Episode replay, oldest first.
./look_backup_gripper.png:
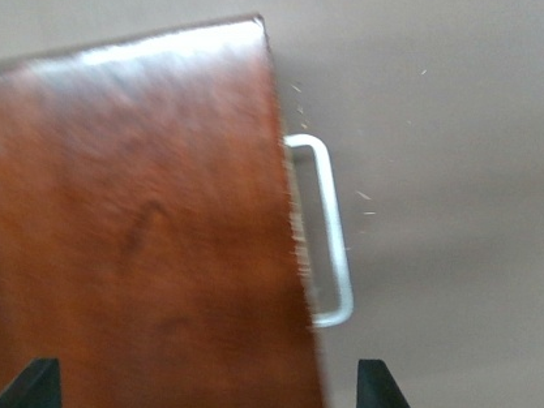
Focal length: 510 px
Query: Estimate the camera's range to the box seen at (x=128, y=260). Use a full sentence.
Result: The distance from the camera to the box seen at (x=128, y=260) is 365 millimeters.
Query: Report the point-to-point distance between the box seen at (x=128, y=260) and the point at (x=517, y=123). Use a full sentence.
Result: The Euclidean distance from the box seen at (x=128, y=260) to the point at (x=517, y=123) measures 450 millimeters.
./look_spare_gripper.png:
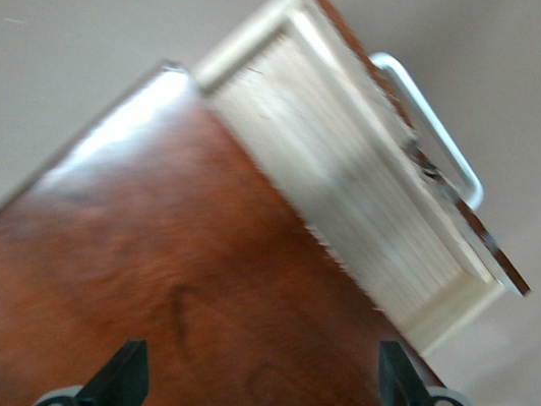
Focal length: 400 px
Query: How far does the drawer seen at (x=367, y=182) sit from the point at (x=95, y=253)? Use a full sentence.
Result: The drawer seen at (x=367, y=182) lies at a distance from the point at (x=95, y=253) of about 239 millimeters.
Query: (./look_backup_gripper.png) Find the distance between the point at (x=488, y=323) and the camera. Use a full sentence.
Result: From the lens, the point at (x=488, y=323) is about 621 millimeters away.
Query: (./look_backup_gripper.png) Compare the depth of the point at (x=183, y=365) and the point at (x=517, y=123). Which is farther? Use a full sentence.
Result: Comparing how far the point at (x=183, y=365) and the point at (x=517, y=123) are from the camera, the farther is the point at (x=517, y=123).
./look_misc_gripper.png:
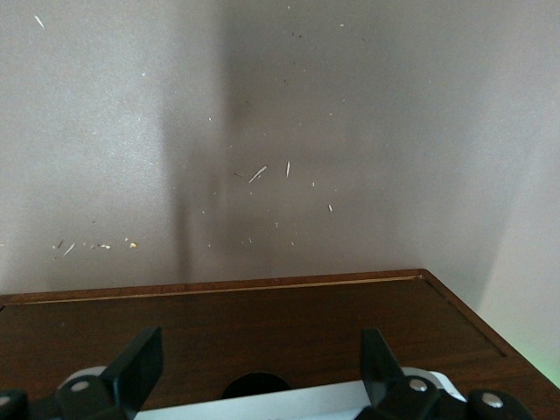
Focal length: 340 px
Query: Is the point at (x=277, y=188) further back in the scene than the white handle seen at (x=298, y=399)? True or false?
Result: True.
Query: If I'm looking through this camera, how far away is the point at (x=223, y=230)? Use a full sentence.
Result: Along the camera's viewing axis, the point at (x=223, y=230) is 257 millimeters out.
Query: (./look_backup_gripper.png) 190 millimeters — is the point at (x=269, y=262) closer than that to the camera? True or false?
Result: False.
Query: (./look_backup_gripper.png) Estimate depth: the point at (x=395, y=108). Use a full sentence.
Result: Looking through the camera, the point at (x=395, y=108) is about 562 millimeters away.
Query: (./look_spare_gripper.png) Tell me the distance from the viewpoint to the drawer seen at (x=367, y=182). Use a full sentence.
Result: The range from the camera to the drawer seen at (x=367, y=182) is 371 millimeters.
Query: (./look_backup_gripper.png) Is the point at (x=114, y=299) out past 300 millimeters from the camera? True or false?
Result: True.
